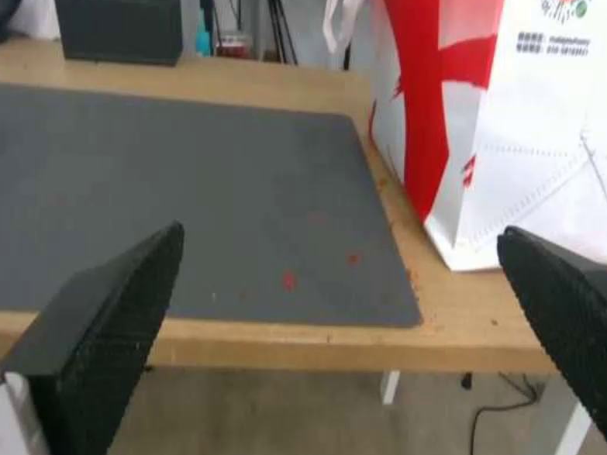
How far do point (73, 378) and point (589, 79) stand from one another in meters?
0.363

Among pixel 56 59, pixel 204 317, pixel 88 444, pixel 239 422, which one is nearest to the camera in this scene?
pixel 88 444

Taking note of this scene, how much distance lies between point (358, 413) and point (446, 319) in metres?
1.048

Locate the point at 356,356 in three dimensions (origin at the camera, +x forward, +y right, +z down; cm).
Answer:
(27.9, 4.0, 7.2)

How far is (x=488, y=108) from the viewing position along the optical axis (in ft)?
0.979

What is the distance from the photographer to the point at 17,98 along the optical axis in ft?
1.783

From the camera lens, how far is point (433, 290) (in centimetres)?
32.6

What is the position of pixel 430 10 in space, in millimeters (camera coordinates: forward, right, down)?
(314, 105, -135)

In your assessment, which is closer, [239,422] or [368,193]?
[368,193]

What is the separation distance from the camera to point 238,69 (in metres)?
0.795

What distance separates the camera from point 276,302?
0.298m

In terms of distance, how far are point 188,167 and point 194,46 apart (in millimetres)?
740

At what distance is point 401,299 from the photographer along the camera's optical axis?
312 millimetres

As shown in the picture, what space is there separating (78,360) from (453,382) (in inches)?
59.76

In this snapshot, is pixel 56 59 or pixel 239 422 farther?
pixel 239 422

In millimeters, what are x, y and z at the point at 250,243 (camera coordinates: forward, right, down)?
(351, -49, 11)

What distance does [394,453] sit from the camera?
3.841ft

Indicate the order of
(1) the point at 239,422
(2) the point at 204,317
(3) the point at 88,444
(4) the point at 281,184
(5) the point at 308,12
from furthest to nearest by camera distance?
(5) the point at 308,12, (1) the point at 239,422, (4) the point at 281,184, (2) the point at 204,317, (3) the point at 88,444

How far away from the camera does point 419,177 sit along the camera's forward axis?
0.367m

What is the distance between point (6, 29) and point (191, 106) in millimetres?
488

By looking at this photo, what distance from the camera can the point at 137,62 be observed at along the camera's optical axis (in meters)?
0.738

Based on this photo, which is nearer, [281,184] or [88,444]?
[88,444]

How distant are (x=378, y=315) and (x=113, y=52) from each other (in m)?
0.672
